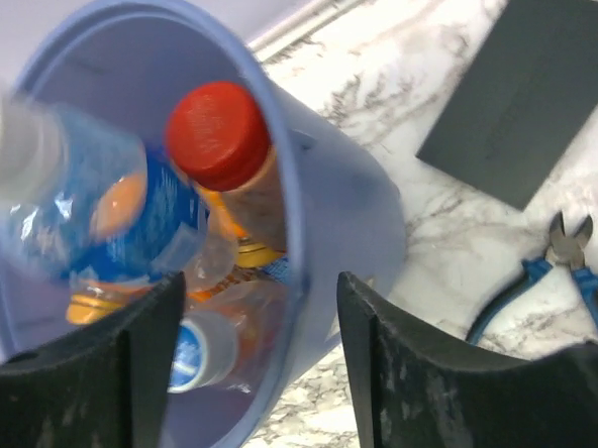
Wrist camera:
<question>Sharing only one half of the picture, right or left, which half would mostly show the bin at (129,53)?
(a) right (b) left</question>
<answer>b</answer>
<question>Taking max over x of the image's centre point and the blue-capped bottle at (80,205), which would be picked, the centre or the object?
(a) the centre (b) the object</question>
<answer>a</answer>
